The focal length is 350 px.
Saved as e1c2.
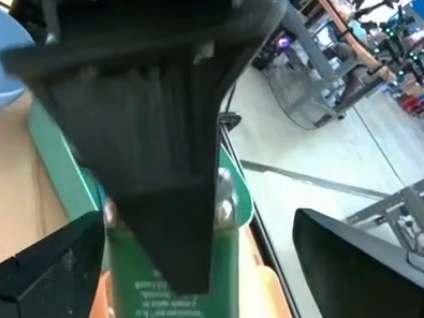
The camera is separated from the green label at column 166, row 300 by 11 cm.
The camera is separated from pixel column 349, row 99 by 359 cm.
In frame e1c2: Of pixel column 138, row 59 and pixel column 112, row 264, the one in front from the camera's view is pixel column 138, row 59.
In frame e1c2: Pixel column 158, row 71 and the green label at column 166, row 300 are 7 cm apart.
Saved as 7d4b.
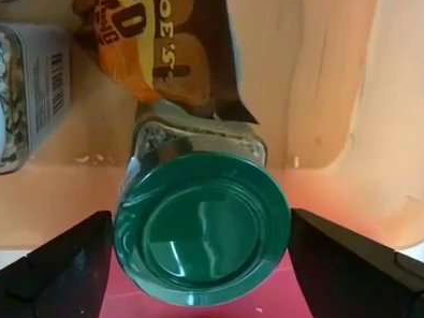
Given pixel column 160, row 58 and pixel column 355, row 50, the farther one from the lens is pixel column 355, row 50.
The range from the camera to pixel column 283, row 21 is 18 cm.
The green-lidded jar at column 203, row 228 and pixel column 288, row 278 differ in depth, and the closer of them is the green-lidded jar at column 203, row 228.
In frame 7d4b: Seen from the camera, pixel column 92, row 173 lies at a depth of 19 cm.
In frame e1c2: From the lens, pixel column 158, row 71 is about 7 cm away.
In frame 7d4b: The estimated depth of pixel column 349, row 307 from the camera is 8 cm.
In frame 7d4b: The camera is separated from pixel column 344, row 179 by 22 cm.
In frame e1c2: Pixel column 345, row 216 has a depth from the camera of 303 cm.
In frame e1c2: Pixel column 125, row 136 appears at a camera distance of 8 cm.
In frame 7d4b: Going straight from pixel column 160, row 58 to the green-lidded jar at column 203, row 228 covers 4 cm.
